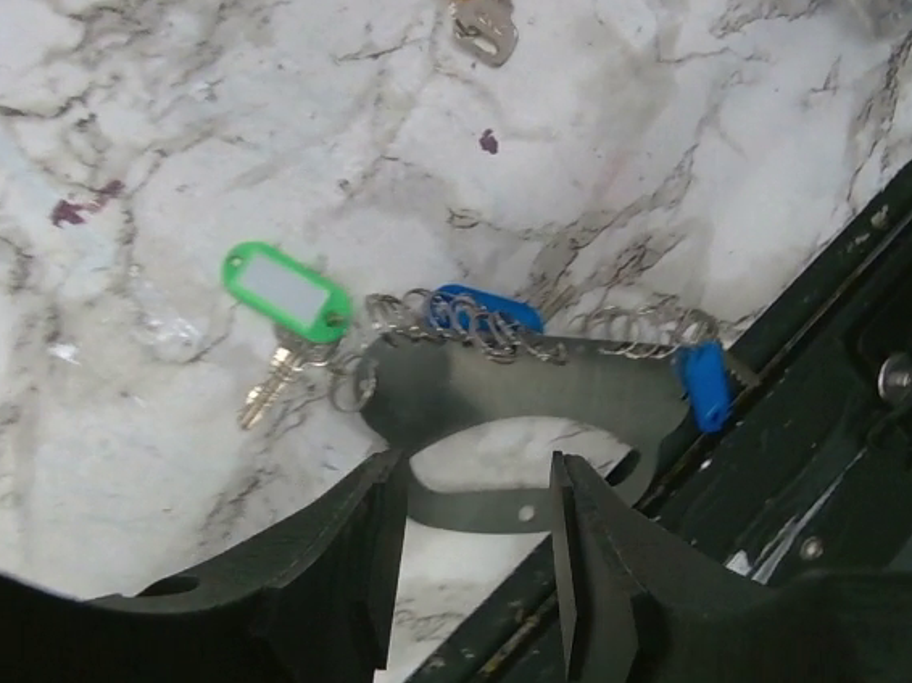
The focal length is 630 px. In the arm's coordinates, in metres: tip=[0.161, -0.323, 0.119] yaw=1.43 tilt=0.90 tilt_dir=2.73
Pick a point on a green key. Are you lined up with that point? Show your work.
Green key: pixel (266, 279)
Spot straight below the gripper: (405, 432)
Gap right in the image ≈ -0.050 m
Gap up in the image ≈ 0.058 m
Image right, in the arm's axes = (cos(yaw), sin(yaw)) = (cos(1.43), sin(1.43)) = (0.140, 0.990)
Image up, in the arm's axes = (-sin(yaw), cos(yaw)) = (-0.990, 0.140)
Move = gap right × image right + gap up × image up = -0.050 × (0.140, 0.990) + 0.058 × (-0.990, 0.140) = (-0.064, -0.041) m
Target = tip + move = (0.161, -0.323) + (-0.064, -0.041) = (0.097, -0.364) m
Length of the move = √((-0.064)² + (-0.041)²) = 0.076 m
Lined up (within 0.02 m)? 0.076 ≥ 0.02, so no
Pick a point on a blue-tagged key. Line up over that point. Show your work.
Blue-tagged key: pixel (700, 363)
Spot straight below the gripper: (405, 432)
Gap right in the image ≈ 0.133 m
Gap up in the image ≈ 0.028 m
Image right, in the arm's axes = (cos(yaw), sin(yaw)) = (cos(1.43), sin(1.43)) = (0.140, 0.990)
Image up, in the arm's axes = (-sin(yaw), cos(yaw)) = (-0.990, 0.140)
Move = gap right × image right + gap up × image up = 0.133 × (0.140, 0.990) + 0.028 × (-0.990, 0.140) = (-0.009, 0.136) m
Target = tip + move = (0.161, -0.323) + (-0.009, 0.136) = (0.152, -0.187) m
Length of the move = √((-0.009)² + 0.136²) = 0.136 m
Already lined up (within 0.02 m)? 0.136 ≥ 0.02, so no
